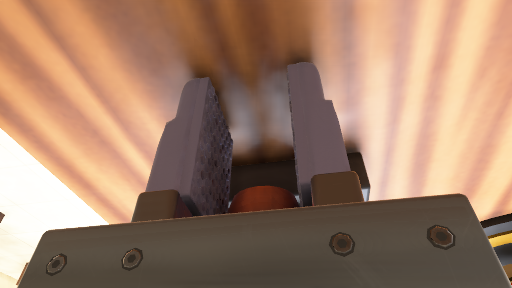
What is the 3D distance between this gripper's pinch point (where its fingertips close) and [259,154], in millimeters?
36

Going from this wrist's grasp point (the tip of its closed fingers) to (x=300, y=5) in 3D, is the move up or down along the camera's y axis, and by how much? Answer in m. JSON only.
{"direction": "up", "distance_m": 0.030}

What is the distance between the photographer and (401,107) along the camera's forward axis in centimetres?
13.6

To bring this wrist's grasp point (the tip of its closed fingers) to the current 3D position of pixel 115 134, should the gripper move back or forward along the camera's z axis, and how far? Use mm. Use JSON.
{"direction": "forward", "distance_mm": 19}

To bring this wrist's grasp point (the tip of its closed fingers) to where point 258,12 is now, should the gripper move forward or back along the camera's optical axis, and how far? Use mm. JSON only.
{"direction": "back", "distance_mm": 26}

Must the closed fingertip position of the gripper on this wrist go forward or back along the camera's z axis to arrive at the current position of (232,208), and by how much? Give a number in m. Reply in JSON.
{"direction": "back", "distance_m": 0.022}

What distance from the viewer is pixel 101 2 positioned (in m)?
0.102

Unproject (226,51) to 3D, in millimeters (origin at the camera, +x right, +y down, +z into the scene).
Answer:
(-11, -34, 116)

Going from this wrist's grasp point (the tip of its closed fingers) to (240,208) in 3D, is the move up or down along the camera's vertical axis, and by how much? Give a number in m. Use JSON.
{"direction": "down", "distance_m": 0.036}

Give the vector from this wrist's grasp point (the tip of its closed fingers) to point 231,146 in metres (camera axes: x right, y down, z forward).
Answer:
(-0.011, 0.016, 0.008)

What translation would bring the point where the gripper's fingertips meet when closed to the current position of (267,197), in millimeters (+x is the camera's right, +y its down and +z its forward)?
(3, 32, -26)

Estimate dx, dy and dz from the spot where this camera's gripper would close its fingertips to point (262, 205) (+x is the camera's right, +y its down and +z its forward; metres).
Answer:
(0.002, 0.035, -0.027)

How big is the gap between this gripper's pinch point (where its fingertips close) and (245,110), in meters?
0.008

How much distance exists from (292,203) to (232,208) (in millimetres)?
20

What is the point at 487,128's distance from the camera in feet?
0.477

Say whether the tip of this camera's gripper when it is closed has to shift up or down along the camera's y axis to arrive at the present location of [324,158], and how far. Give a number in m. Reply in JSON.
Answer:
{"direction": "down", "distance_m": 0.019}

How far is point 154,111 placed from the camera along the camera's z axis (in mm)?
138

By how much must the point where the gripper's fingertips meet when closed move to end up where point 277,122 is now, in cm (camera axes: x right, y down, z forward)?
(0.9, 0.5, 1.2)
